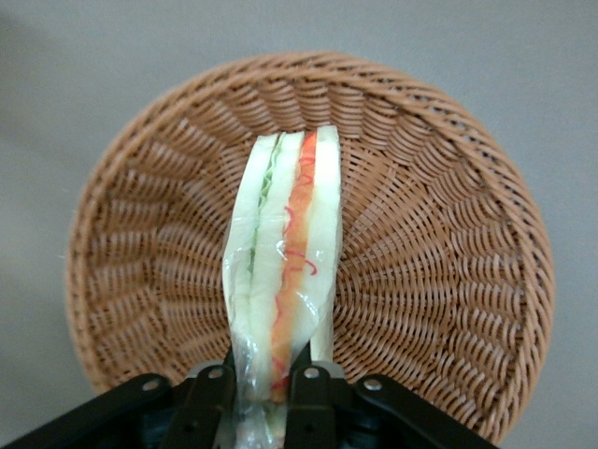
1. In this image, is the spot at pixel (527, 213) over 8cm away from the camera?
yes
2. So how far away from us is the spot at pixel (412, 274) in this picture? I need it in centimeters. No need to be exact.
Its depth is about 25cm.
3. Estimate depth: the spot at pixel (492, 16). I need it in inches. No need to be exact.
Somewhere near 9in.
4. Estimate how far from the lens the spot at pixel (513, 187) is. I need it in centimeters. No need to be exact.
The spot at pixel (513, 187) sits about 19cm away.
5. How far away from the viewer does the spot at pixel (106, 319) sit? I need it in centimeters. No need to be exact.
It's about 24cm away.
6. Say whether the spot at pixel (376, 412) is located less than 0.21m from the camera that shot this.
yes
